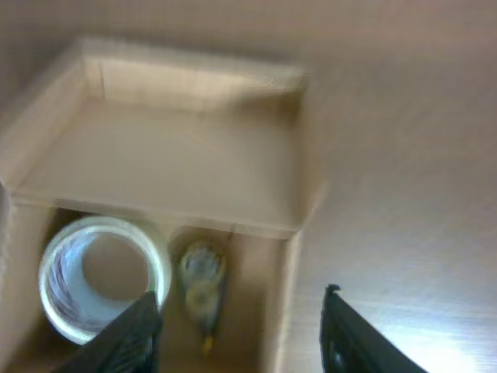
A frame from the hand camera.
- Is the pointing axis of your fingers within 4 centimetres of the box located at (148, 135)? Answer yes or no.
- No
- Could you tell me how far to the left or right the tape roll located at (80, 311) is from the fingers? No need to be exact. Spell it out.
- Left thirteen centimetres
- Please tell me if, in the camera image, the end effector must shift up or down to be aimed at the tape roll located at (80, 311).
- Down
